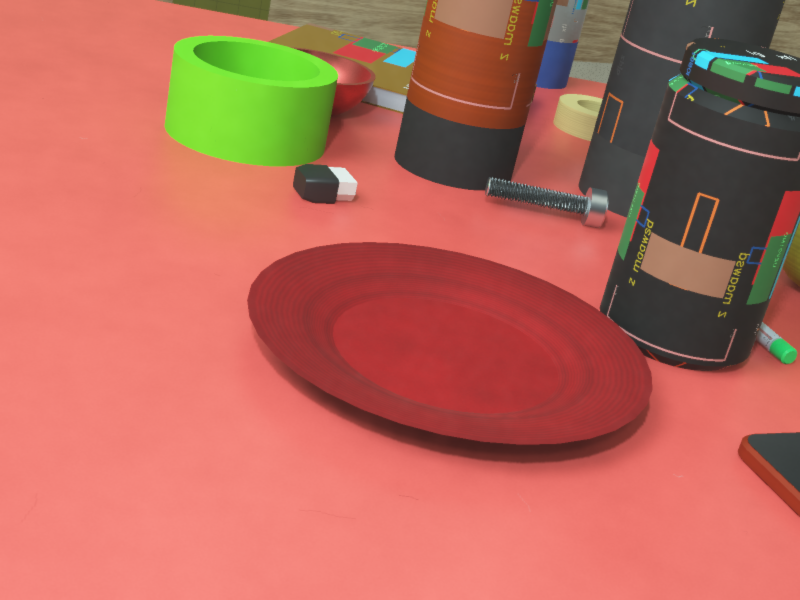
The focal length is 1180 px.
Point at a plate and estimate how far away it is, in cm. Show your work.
Position in the image: (449, 343)
Edge pixels: (250, 290), (649, 396)
Span in the image = sqrt((649 - 250)^2 + (396 - 290)^2) = 413 px
True span: about 17.2 cm
Depth = focal length * true span / span in the image = 1180 * 17.2 / 413 = 49.1 cm
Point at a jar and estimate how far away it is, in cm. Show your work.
Position in the image: (711, 208)
Edge pixels: (668, 364), (765, 48)
Span in the image = sqrt((765 - 668)^2 + (364 - 48)^2) = 331 px
True span: about 15.0 cm
Depth = focal length * true span / span in the image = 1180 * 15.0 / 331 = 53.5 cm
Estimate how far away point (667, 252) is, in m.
0.527
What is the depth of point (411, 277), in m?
0.557
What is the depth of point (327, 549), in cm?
37.4
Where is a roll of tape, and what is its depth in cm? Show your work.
Position in the image: (249, 104)
Edge pixels: (169, 88), (330, 115)
Span in the image = sqrt((330 - 169)^2 + (115 - 88)^2) = 163 px
True span: about 9.5 cm
Depth = focal length * true span / span in the image = 1180 * 9.5 / 163 = 68.8 cm
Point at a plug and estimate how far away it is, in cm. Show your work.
Position in the image: (324, 184)
Edge pixels: (293, 181), (356, 188)
Span in the image = sqrt((356 - 293)^2 + (188 - 181)^2) = 63 px
True span: about 3.5 cm
Depth = focal length * true span / span in the image = 1180 * 3.5 / 63 = 65.6 cm
